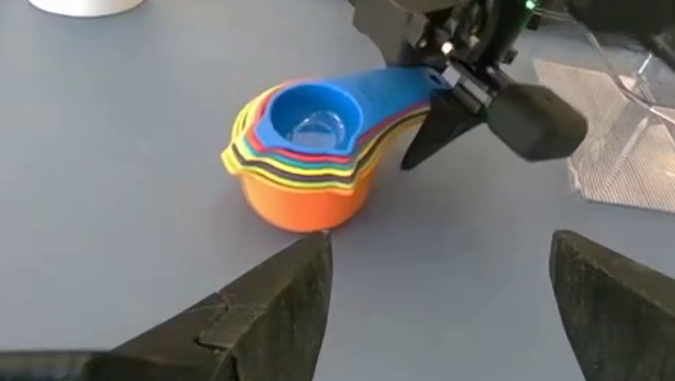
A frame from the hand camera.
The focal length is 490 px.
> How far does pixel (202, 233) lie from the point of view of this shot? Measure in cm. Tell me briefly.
I'd estimate 29.9 cm.
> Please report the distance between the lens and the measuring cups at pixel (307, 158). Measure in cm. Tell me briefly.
26.4 cm.
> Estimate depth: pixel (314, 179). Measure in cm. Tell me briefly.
Maybe 26.7 cm.
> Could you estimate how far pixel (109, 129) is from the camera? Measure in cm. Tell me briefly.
Pixel (109, 129) sits about 35.0 cm away.
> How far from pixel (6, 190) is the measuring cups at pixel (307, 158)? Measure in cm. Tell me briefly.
Estimated: 18.0 cm.
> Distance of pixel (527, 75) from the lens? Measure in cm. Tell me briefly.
I'd say 45.3 cm.
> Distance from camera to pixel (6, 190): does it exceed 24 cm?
yep
